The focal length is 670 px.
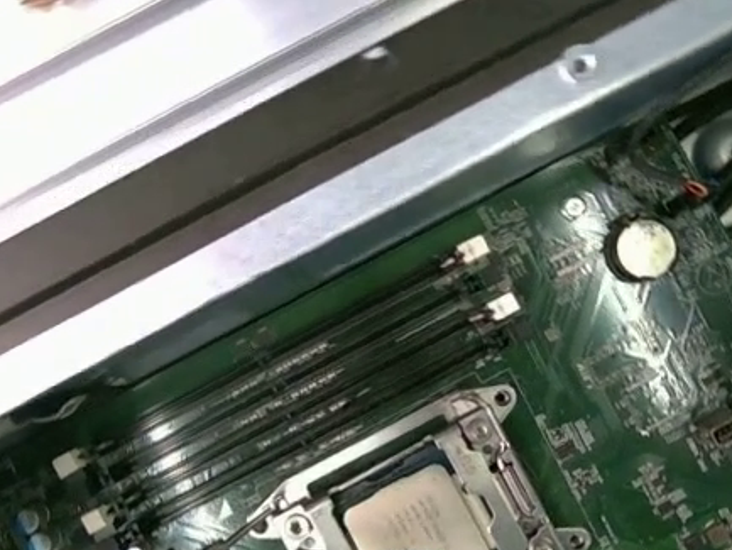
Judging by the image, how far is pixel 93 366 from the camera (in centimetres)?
8.3

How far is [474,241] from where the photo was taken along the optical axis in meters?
0.215

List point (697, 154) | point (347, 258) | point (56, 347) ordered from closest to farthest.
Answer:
point (56, 347)
point (347, 258)
point (697, 154)

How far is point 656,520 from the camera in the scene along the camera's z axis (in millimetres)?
224

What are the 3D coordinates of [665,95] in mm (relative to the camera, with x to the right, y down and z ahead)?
(99, -59, 224)

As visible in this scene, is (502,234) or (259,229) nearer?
(259,229)

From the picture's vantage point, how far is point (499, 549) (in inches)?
8.53

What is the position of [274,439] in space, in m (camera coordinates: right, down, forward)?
(-0.031, 0.056, 0.226)

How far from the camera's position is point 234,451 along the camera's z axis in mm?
226

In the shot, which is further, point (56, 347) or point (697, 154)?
point (697, 154)

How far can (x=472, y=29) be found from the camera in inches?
3.21

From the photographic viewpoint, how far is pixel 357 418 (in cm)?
22.5

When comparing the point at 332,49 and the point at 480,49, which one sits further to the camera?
the point at 332,49

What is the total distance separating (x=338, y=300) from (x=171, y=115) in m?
0.100

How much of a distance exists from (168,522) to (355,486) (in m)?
0.066

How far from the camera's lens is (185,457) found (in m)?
0.226

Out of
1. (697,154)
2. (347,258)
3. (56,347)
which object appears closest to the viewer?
(56,347)

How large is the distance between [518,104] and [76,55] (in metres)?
0.229

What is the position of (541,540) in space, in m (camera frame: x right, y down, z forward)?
(0.059, 0.089, 0.219)

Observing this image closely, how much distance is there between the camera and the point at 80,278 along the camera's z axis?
0.267ft

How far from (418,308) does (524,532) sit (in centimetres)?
8.4

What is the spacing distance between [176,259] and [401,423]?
157 millimetres
